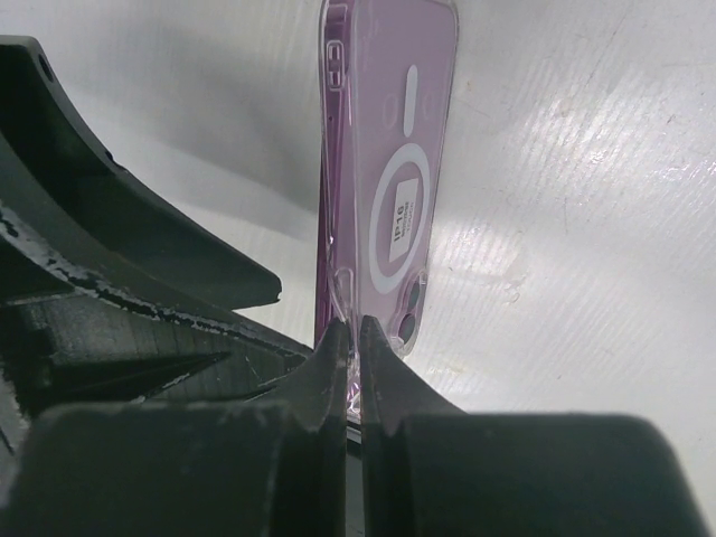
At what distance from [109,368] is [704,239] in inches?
8.55

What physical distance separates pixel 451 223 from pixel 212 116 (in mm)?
121

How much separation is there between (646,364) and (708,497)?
0.301ft

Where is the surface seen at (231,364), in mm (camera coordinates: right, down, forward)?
(-39, 29, 134)

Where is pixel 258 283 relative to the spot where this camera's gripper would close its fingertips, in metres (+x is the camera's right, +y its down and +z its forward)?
(-0.040, -0.012, 0.036)

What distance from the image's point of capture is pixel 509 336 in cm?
21.4

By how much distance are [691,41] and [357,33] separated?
12.1cm

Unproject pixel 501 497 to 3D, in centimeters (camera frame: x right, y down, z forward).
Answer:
(1.0, 1.6, 3.0)

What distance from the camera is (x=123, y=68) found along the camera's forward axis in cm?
20.3

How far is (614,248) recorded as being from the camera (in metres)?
0.18

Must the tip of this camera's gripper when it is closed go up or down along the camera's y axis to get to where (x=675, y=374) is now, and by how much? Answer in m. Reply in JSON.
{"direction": "down", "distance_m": 0.031}

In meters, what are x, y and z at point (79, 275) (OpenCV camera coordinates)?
(-0.061, 0.001, 0.096)

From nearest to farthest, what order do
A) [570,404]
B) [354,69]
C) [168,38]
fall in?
[354,69], [168,38], [570,404]

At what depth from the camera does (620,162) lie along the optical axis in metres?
0.17

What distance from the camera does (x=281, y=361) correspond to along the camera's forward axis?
146mm

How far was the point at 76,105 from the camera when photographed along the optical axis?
216 mm

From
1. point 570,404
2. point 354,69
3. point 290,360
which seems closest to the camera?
point 354,69

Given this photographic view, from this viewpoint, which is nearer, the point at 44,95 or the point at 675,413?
the point at 44,95

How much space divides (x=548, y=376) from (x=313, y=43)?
190 mm

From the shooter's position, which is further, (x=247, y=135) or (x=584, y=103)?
(x=247, y=135)

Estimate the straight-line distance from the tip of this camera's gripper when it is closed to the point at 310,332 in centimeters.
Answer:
9.7

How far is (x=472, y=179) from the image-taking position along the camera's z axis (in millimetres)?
187

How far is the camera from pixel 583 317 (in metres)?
0.20

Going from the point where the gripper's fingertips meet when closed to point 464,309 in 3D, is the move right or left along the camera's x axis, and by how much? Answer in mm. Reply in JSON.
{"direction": "right", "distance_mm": 54}

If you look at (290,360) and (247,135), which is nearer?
(290,360)

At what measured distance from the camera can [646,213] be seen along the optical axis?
17.6cm

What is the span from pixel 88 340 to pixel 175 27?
15.0cm
